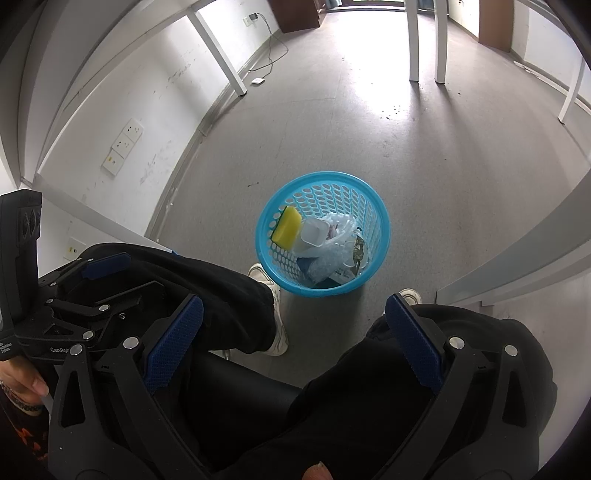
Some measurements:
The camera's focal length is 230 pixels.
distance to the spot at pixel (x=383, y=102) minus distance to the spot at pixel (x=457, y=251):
12 in.
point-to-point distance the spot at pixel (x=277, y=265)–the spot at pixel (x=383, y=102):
35 in.
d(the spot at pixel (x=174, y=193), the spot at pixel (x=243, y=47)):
50 in.
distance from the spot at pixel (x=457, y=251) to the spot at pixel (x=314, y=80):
44 in.
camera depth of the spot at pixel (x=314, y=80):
42 in.
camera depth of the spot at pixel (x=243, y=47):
50 in.
